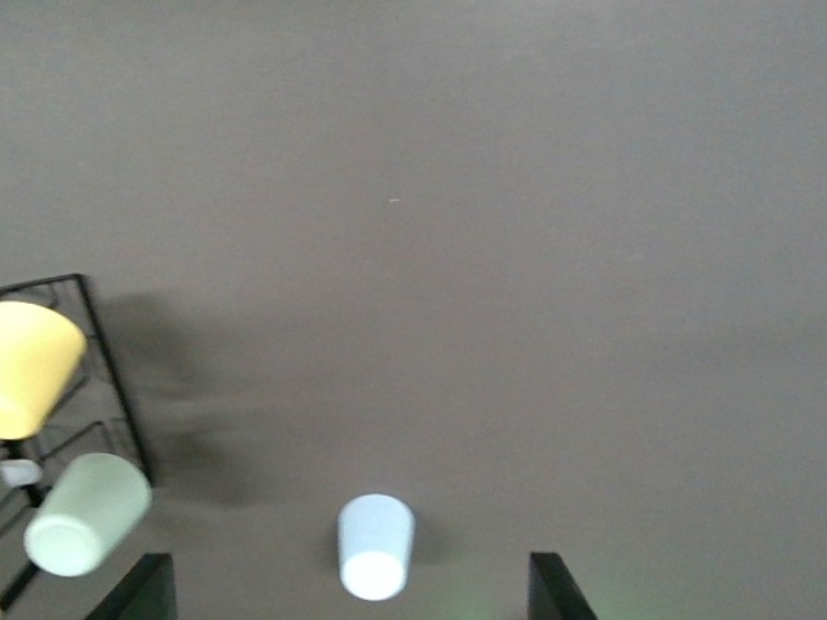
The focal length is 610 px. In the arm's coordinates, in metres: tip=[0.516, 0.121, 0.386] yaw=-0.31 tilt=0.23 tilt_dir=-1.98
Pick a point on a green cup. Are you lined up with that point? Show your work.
Green cup: pixel (84, 517)
Spot straight below the gripper: (372, 277)
Offset right in the image ~ -0.224 m
Offset up in the image ~ -0.159 m
Image right, in the arm's axes = (cos(yaw), sin(yaw)) = (cos(-0.31), sin(-0.31)) = (0.952, -0.305)
Image up, in the arm's axes = (-sin(yaw), cos(yaw)) = (0.305, 0.952)
Move = offset right * image right + offset up * image up = -0.224 * (0.952, -0.305) + (-0.159) * (0.305, 0.952) = (-0.262, -0.083) m
Target = tip + move = (0.516, 0.121) + (-0.262, -0.083) = (0.254, 0.038) m
Length of the move = sqrt((-0.262)**2 + (-0.083)**2) = 0.275 m
Lined up (within 0.02 m)? 0.275 >= 0.02, so no
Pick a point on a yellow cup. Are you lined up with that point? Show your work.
Yellow cup: pixel (16, 368)
Spot straight below the gripper: (372, 277)
Offset right in the image ~ -0.250 m
Offset up in the image ~ -0.033 m
Image right, in the arm's axes = (cos(yaw), sin(yaw)) = (cos(-0.31), sin(-0.31)) = (0.952, -0.305)
Image up, in the arm's axes = (-sin(yaw), cos(yaw)) = (0.305, 0.952)
Move = offset right * image right + offset up * image up = -0.250 * (0.952, -0.305) + (-0.033) * (0.305, 0.952) = (-0.248, 0.045) m
Target = tip + move = (0.516, 0.121) + (-0.248, 0.045) = (0.268, 0.166) m
Length of the move = sqrt((-0.248)**2 + 0.045**2) = 0.252 m
Lined up (within 0.02 m)? 0.252 >= 0.02, so no
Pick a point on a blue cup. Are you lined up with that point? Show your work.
Blue cup: pixel (376, 547)
Spot straight below the gripper: (372, 277)
Offset right in the image ~ 0.001 m
Offset up in the image ~ -0.240 m
Image right, in the arm's axes = (cos(yaw), sin(yaw)) = (cos(-0.31), sin(-0.31)) = (0.952, -0.305)
Image up, in the arm's axes = (-sin(yaw), cos(yaw)) = (0.305, 0.952)
Move = offset right * image right + offset up * image up = 0.001 * (0.952, -0.305) + (-0.240) * (0.305, 0.952) = (-0.072, -0.229) m
Target = tip + move = (0.516, 0.121) + (-0.072, -0.229) = (0.444, -0.108) m
Length of the move = sqrt((-0.072)**2 + (-0.229)**2) = 0.240 m
Lined up (within 0.02 m)? 0.240 >= 0.02, so no
